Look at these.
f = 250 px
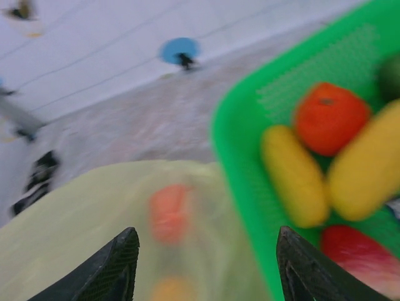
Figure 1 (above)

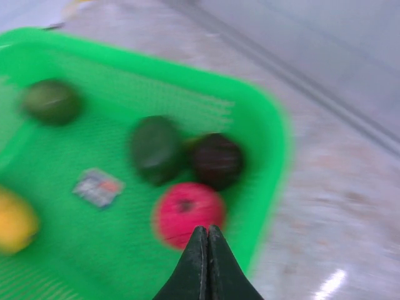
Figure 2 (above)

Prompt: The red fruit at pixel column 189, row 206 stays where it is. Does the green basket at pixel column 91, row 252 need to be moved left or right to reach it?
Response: right

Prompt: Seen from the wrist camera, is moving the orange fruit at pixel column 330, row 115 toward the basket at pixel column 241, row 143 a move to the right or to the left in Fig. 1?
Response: left

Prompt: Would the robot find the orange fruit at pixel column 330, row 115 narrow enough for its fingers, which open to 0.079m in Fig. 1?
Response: Yes

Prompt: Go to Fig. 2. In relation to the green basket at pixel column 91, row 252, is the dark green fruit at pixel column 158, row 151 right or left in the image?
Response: right

